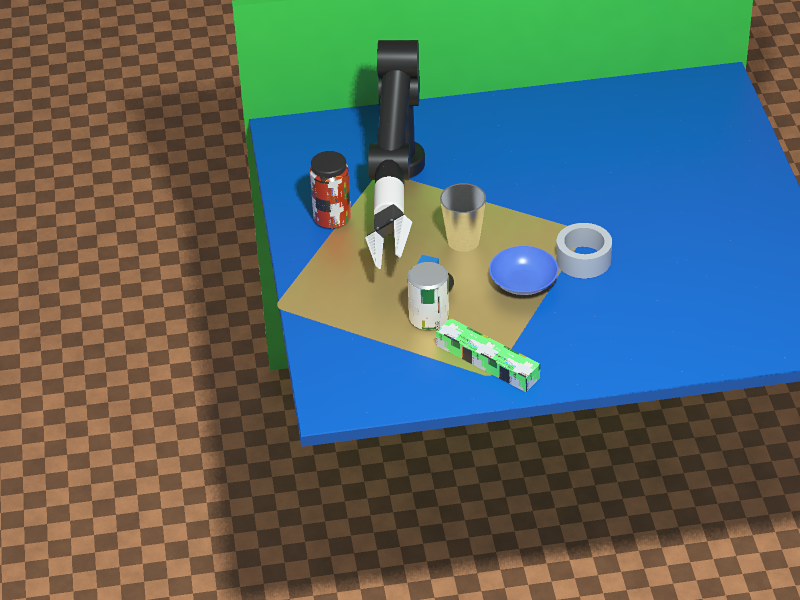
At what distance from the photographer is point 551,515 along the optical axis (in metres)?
4.447

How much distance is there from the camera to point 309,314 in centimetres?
385.4

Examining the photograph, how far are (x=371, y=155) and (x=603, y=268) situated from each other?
495mm

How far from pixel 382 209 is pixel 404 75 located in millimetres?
272

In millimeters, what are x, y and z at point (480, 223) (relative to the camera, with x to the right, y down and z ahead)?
(153, -145, 3936)

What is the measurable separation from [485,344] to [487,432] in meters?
0.931

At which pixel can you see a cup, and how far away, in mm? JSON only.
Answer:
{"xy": [463, 215], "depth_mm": 3892}

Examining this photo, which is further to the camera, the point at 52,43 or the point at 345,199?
the point at 52,43

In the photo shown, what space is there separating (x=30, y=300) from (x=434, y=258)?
1452 mm

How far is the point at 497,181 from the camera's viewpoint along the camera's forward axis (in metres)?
4.124

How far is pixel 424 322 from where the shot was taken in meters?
3.796

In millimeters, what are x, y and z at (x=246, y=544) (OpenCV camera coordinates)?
(-327, 521, 4413)

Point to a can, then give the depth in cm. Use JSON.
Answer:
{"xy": [428, 295], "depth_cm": 374.9}

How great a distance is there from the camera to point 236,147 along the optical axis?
540.8 centimetres

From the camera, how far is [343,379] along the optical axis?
3728 millimetres

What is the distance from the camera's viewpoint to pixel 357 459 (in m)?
4.584

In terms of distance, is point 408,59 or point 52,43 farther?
point 52,43

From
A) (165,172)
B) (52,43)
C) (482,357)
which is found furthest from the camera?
(52,43)

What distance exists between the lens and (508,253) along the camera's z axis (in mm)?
3924
